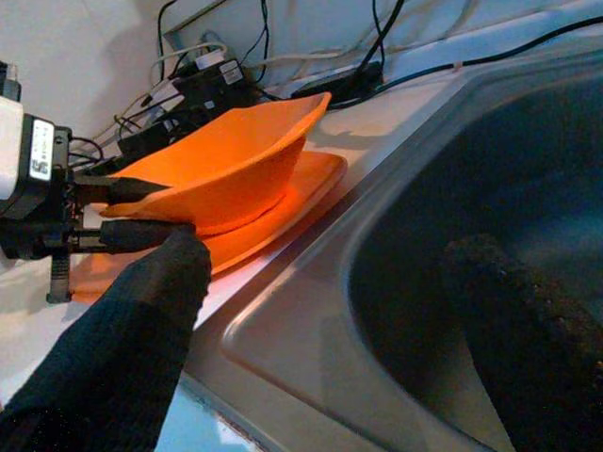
The estimated depth of the spot at 399,50 from the camera is 50.0 cm.
The depth at the spot at 500,23 is 41.9 cm.
In camera coordinates, the spot at 270,337 has a depth of 17.5 cm.
